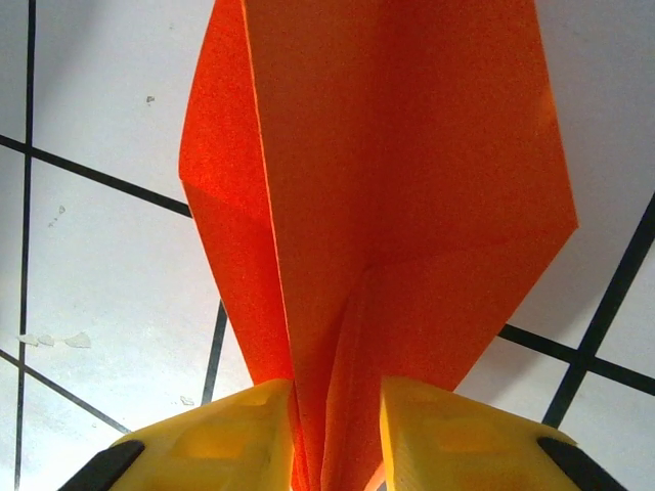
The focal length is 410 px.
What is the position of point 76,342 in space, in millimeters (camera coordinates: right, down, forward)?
(-105, 39, 167)

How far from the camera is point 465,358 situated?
0.10 metres

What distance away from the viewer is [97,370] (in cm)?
16.6

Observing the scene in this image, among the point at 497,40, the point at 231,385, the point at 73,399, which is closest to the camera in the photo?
the point at 497,40

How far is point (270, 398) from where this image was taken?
79mm

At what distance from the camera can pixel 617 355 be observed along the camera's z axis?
94mm

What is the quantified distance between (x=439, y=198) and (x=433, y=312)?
0.03 metres

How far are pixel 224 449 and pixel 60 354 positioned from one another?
14.0 cm

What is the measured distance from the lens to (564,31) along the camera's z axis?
0.09 metres

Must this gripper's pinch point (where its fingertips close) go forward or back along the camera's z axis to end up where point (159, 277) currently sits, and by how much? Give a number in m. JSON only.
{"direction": "forward", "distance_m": 0.050}

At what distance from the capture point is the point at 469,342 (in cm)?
10.1

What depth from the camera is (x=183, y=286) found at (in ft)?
0.46

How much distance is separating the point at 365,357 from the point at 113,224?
0.342 feet

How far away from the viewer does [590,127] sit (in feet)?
0.29

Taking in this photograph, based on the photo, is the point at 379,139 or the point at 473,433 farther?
the point at 379,139

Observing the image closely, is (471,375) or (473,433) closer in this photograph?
(473,433)

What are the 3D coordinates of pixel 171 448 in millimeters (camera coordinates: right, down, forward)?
(-25, 31, 63)

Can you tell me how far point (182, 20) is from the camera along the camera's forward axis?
12.0 cm

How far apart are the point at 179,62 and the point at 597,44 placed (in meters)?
0.11

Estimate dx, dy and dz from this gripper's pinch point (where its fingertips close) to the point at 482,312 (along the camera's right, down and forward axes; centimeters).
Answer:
(3.6, -1.9, 0.6)

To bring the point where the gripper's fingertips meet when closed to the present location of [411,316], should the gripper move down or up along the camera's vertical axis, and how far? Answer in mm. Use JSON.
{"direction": "up", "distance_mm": 17}

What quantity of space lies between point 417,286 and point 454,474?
2.01 inches

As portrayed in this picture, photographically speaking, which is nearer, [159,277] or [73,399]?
[159,277]

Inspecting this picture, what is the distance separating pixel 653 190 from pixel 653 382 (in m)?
0.04

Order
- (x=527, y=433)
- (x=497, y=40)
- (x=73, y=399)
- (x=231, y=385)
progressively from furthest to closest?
(x=73, y=399)
(x=231, y=385)
(x=497, y=40)
(x=527, y=433)

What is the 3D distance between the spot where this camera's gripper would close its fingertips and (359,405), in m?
0.02

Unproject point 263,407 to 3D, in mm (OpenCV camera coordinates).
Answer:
(-12, 30, 75)
